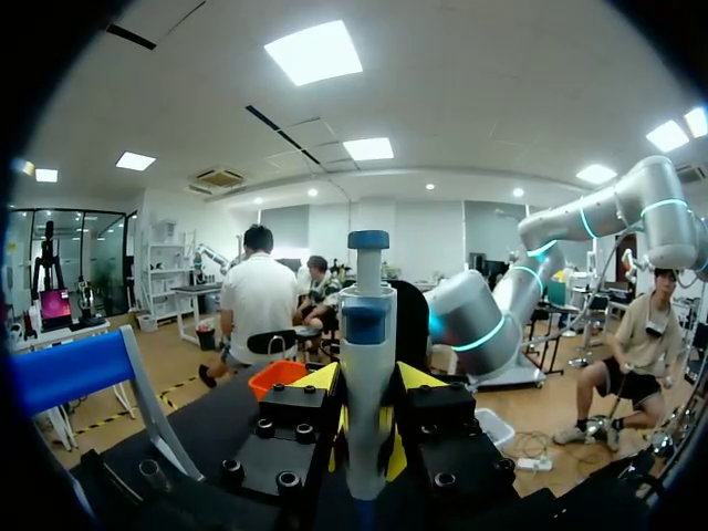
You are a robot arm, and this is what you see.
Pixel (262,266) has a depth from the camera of 1.26 m.
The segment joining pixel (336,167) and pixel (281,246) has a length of 3.01 m.
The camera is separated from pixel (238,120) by 1.81 m.
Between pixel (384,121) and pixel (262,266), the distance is 2.03 m.
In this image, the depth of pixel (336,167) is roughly 3.55 m.
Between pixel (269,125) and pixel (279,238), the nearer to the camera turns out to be pixel (269,125).
